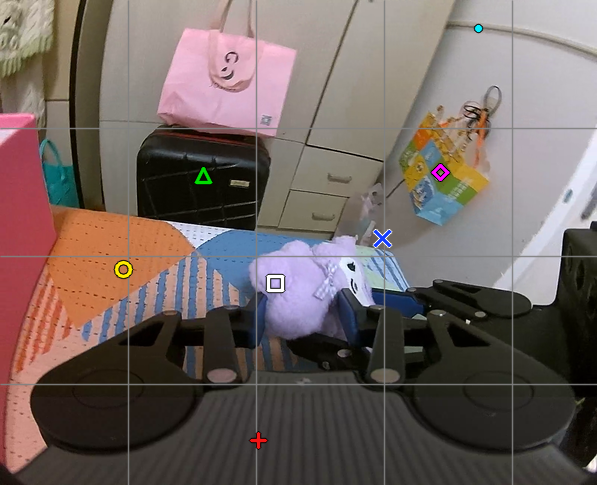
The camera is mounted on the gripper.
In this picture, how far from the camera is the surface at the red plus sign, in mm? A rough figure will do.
Looks like 41 mm.
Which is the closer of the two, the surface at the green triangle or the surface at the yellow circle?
The surface at the yellow circle, I think.
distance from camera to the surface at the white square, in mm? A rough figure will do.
Estimated at 136 mm.
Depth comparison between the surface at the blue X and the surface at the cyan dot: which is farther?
That's the surface at the blue X.
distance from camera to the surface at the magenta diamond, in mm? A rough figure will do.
618 mm from the camera.
